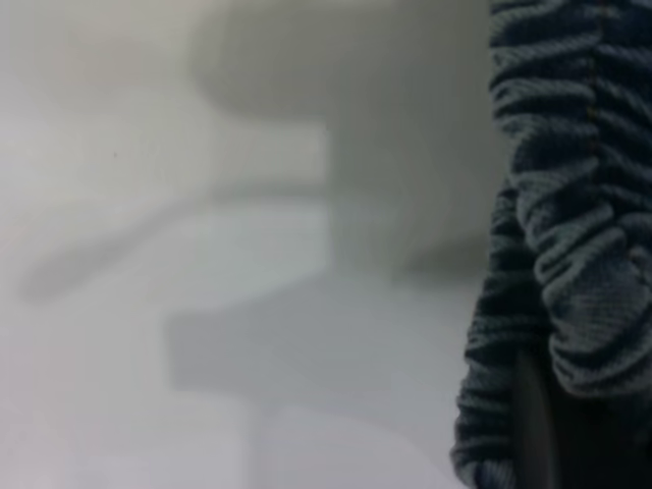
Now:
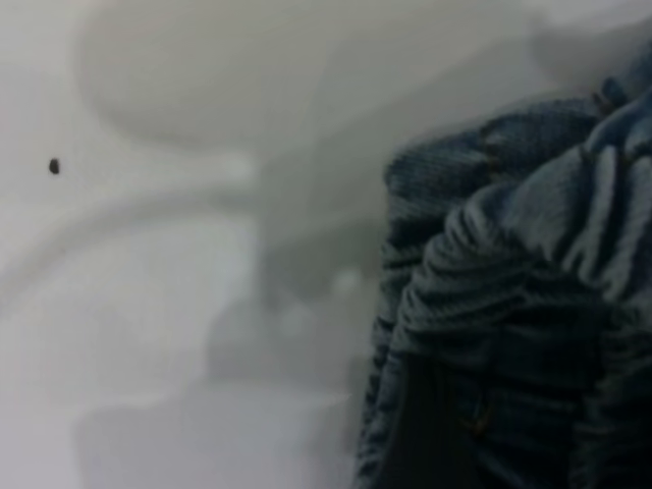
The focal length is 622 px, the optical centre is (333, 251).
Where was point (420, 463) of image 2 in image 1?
on the gripper
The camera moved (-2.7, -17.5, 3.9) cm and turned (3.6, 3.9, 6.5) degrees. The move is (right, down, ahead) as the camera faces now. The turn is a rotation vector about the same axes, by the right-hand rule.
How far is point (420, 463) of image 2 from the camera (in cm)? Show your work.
Same point in image 1: it moves with the camera, so can't triangulate
Estimated depth ≈ 8.7 cm
